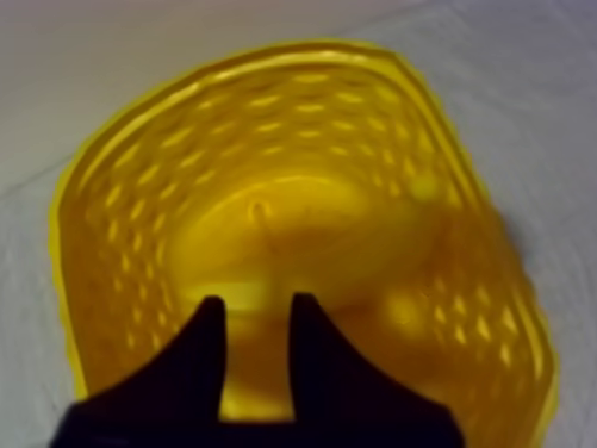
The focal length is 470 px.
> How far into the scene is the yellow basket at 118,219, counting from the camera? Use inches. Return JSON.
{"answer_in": 9.3}
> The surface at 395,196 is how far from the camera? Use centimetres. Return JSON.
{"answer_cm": 24.9}
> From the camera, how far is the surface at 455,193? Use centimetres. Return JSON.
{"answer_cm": 19.4}
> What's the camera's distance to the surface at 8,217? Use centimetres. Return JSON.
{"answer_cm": 32.4}
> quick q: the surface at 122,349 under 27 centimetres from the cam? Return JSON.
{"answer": true}
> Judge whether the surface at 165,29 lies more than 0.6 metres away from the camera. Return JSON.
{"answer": false}
